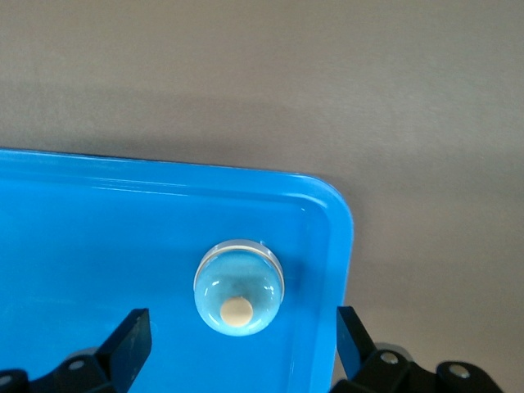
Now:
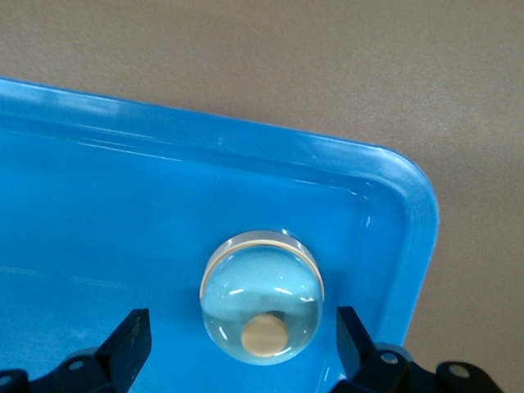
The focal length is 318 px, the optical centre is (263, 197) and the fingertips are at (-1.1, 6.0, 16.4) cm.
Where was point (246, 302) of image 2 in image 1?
[223, 290]
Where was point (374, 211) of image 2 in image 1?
[311, 219]
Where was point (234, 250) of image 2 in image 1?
[215, 254]
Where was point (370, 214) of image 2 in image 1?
[309, 221]
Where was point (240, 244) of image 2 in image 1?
[219, 250]
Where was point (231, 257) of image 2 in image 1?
[213, 259]
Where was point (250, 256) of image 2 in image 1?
[225, 258]
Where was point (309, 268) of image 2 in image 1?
[268, 263]
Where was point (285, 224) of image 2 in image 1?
[252, 233]
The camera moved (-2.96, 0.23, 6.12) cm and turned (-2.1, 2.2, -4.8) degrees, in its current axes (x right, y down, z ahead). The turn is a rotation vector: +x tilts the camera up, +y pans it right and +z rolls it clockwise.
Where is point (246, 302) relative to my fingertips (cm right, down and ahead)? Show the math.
Same point in image 1: (223, 290)
Lens distortion: small
With the camera's turn undone = (223, 290) rotated by (2.1, -2.2, 4.8) degrees = (204, 274)
Parallax in x = 204 - 246 = -42 px
Pixels from centre = 204 - 263 = -59 px
Depth = (focal length × move right - pixels from centre × move ahead) / parallax = (318 × (-2.96) - (-59) × 6.12) / (-42) = (-941.28 - (-361.08)) / (-42) = -580.2 / (-42) = 13.8 cm
Right of the camera = (x - centre x) × depth / focal length = (246 - 263) × 13.8 / 318 = -0.7 cm
Down from the camera = (y - centre y) × depth / focal length = (302 - 197) × 13.8 / 318 = 4.6 cm
From the fingertips = (right, down, depth) - fingertips = (-0.7, 4.6, 13.8) - (-1.1, 6.0, 16.4) = (0.4, -1.4, -2.6) cm
Is that point where the fingertips would close? maybe
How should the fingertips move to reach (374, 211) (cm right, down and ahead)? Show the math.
Same point in image 1: (311, 219)
Lens distortion: small
With the camera's turn undone = (311, 219) rotated by (2.1, -2.2, 4.8) degrees = (297, 211)
Parallax in x = 297 - 374 = -77 px
Pixels from centre = 297 - 263 = 34 px
Depth = (focal length × move right - pixels from centre × move ahead) / parallax = (318 × (-2.96) - 34 × 6.12) / (-77) = (-941.28 - 208.08) / (-77) = -1149.36 / (-77) = 14.9 cm
Right of the camera = (x - centre x) × depth / focal length = (374 - 263) × 14.9 / 318 = 5.2 cm
Down from the camera = (y - centre y) × depth / focal length = (211 - 197) × 14.9 / 318 = 0.7 cm
From the fingertips = (right, down, depth) - fingertips = (5.2, 0.7, 14.9) - (-1.1, 6.0, 16.4) = (6.3, -5.3, -1.5) cm
Is that point where the fingertips would close? no
